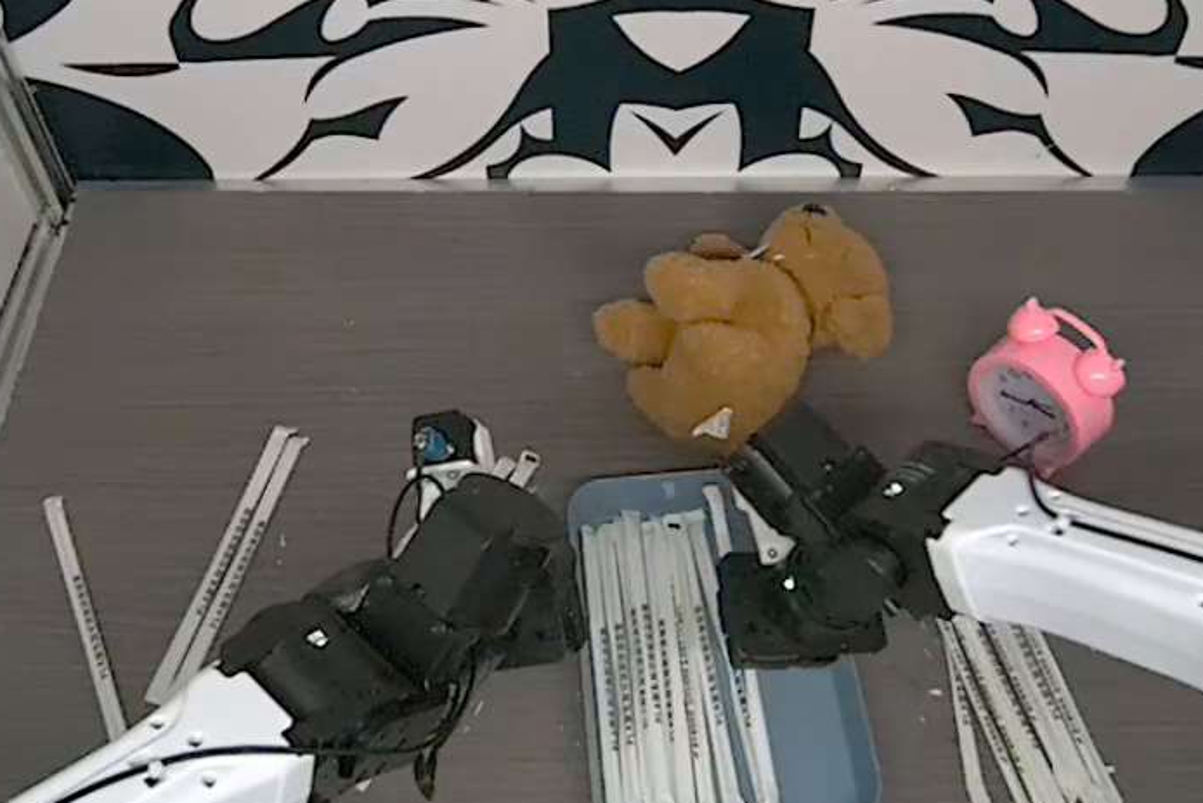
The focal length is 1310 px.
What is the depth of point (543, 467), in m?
1.034
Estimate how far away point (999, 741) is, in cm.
89.6
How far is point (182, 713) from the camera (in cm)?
53.3
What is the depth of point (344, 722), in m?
0.550
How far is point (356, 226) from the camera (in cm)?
122.7
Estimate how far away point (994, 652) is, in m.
0.936
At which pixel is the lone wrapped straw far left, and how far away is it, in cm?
(59, 524), 100.2 cm
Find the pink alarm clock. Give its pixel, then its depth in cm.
(1044, 398), 99.3 cm
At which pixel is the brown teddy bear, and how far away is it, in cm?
(720, 335), 97.6 cm
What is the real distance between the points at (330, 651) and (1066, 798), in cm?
53.9
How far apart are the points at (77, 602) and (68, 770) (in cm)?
49.4
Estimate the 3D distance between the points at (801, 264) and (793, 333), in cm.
6.5
